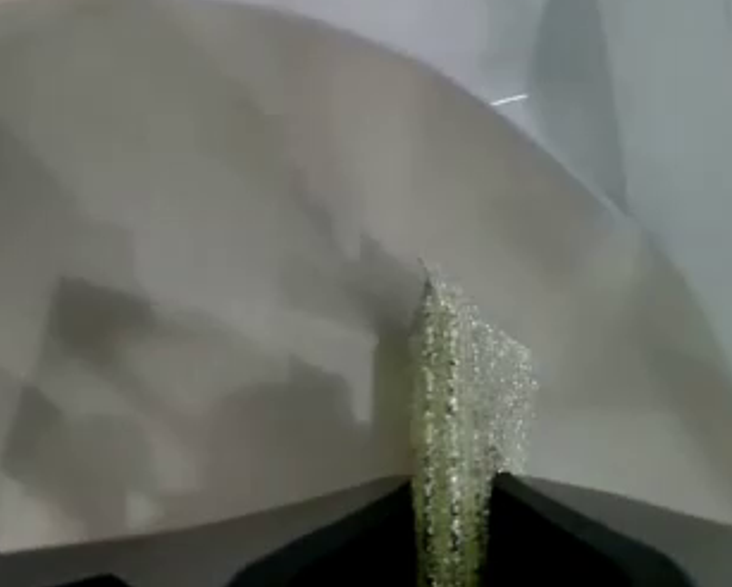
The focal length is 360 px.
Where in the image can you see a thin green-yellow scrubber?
(463, 507)

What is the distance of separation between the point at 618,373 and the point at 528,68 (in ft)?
0.497

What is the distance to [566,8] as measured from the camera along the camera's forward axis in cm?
12.1

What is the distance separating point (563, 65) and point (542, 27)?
2.3cm

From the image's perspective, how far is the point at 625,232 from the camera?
0.120 m

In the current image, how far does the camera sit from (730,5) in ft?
0.180

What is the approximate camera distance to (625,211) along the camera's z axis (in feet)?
0.422

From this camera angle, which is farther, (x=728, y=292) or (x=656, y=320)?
(x=656, y=320)

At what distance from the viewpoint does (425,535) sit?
0.078 m

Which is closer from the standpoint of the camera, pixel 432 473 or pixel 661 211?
pixel 432 473

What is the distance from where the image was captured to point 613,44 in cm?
10.9

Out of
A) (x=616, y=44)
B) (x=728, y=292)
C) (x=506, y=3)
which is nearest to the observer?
(x=728, y=292)

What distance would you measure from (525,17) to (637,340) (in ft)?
0.508

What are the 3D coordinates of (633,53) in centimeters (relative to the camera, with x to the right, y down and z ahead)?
(9.8, -9.7, 10.1)

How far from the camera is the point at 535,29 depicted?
0.450 feet

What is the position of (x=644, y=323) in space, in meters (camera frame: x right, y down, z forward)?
(0.106, 0.011, 0.111)

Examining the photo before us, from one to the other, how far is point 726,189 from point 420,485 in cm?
13.3

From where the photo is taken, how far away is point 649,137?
10.6 centimetres
